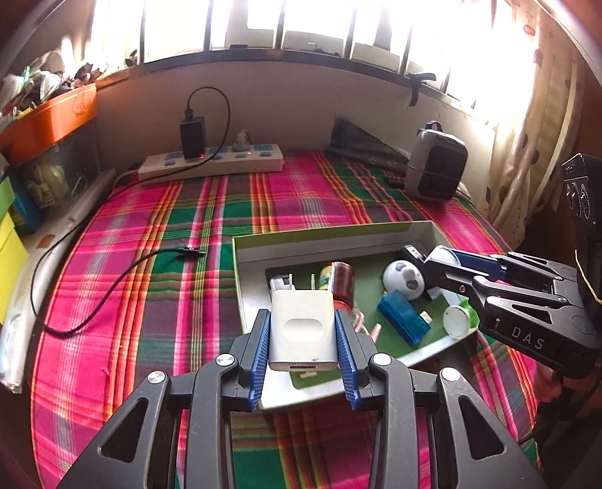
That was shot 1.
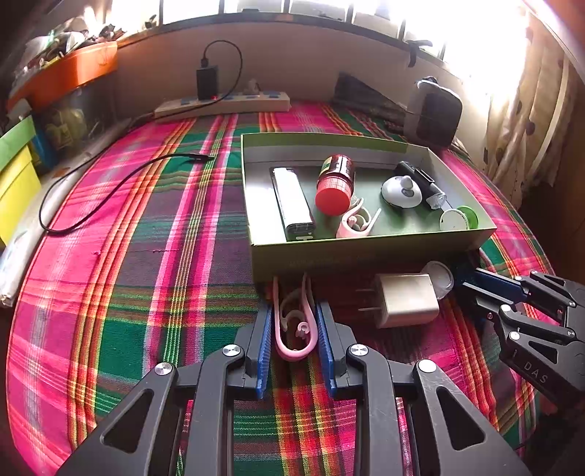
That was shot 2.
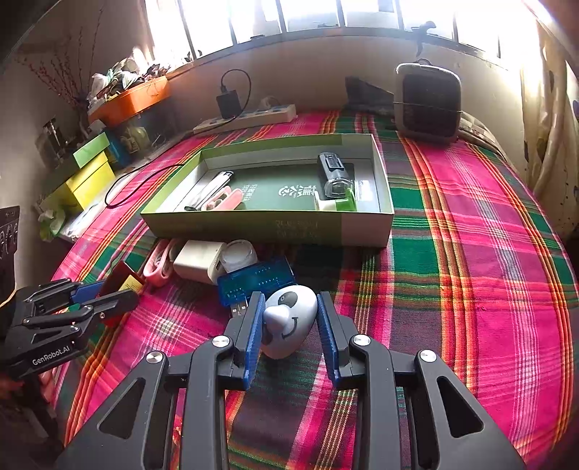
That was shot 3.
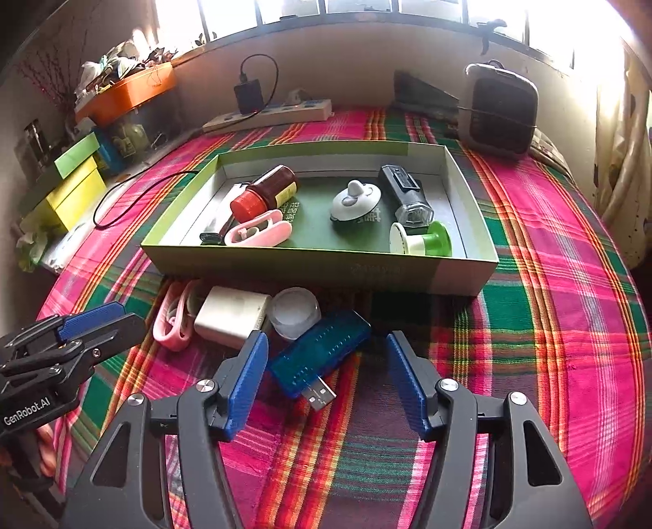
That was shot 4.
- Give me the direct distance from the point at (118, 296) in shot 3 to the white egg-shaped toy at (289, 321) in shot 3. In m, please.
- 0.136 m
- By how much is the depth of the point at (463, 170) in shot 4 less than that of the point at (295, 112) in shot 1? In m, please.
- 0.163 m
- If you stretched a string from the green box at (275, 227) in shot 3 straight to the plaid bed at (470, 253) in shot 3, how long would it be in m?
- 0.168 m
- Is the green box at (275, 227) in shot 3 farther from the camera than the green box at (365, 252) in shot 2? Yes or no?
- yes
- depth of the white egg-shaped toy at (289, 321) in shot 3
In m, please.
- 0.106 m
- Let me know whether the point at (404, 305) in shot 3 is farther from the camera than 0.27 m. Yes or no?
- no
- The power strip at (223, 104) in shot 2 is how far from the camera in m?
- 0.327 m
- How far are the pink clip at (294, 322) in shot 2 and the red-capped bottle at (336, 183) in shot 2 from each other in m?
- 0.105 m
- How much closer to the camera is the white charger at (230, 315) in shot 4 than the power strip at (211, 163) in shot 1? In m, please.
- 0.208 m
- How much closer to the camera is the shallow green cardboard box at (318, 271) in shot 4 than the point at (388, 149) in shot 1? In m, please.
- 0.289 m
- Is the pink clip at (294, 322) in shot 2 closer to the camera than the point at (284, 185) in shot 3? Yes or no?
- yes
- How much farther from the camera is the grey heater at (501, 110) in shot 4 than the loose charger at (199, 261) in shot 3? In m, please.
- 0.050 m
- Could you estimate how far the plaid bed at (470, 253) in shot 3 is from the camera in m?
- 0.141 m
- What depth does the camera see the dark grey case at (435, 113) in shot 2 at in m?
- 0.290 m
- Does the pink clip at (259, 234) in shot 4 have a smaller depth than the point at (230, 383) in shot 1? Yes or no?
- no
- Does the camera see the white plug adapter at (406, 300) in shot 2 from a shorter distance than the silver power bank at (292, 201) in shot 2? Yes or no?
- yes
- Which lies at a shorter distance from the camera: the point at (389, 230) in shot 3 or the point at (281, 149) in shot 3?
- the point at (389, 230) in shot 3
